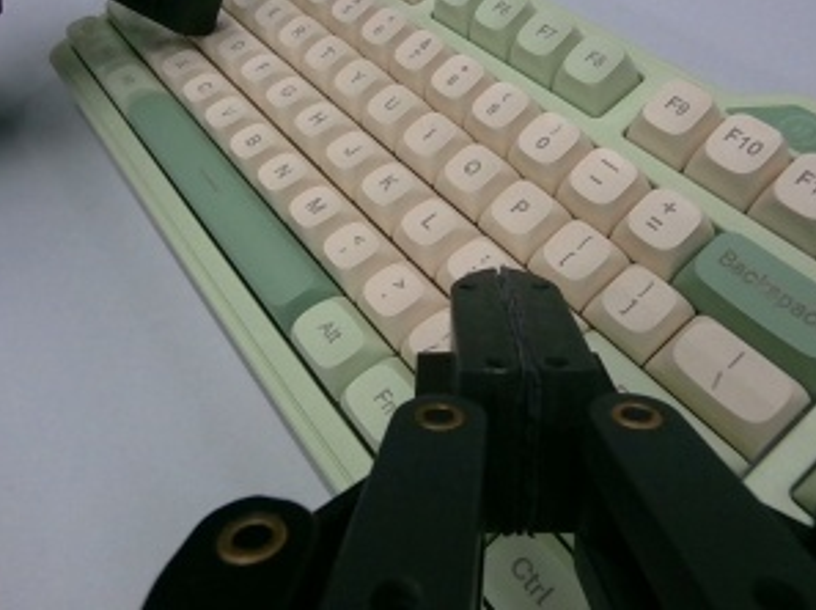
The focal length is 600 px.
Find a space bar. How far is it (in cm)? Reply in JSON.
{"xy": [287, 281], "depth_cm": 15.6}
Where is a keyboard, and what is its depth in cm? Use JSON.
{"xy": [410, 133], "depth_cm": 17.2}
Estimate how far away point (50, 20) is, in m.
0.308
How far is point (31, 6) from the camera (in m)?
0.319
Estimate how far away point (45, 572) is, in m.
0.154
